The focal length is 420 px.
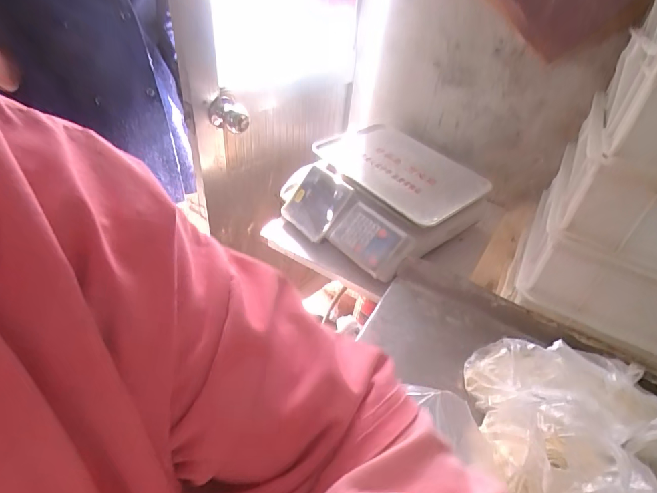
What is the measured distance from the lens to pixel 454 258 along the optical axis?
35.67 inches

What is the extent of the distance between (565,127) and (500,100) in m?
0.149

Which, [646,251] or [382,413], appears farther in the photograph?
[646,251]

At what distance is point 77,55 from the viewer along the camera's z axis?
0.817 metres

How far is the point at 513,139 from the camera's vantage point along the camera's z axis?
3.137 ft

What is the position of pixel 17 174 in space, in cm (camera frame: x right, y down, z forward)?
(-10.1, -2.3, 13.6)

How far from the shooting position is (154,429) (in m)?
0.164

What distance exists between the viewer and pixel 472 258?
0.952 meters

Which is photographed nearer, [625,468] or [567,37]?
[625,468]

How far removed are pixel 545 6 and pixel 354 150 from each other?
1.410 ft

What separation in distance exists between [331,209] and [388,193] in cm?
12.0

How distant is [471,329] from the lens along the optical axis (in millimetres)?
711

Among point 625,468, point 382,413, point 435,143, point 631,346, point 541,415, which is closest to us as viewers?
point 382,413

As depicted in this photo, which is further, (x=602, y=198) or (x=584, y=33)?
(x=584, y=33)

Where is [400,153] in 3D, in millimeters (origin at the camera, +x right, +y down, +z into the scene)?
(156, -200, 901)

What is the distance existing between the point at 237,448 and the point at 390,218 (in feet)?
2.070

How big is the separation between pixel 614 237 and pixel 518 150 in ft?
1.495

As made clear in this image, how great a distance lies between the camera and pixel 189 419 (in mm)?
171

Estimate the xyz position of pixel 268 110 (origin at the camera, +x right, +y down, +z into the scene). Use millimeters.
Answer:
(-129, -290, 895)

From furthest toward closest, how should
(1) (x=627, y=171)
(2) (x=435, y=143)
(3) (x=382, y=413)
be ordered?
(2) (x=435, y=143)
(1) (x=627, y=171)
(3) (x=382, y=413)

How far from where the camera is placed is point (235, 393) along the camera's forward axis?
0.176 meters

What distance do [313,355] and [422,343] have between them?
512 millimetres

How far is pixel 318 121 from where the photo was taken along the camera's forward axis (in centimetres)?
105.1
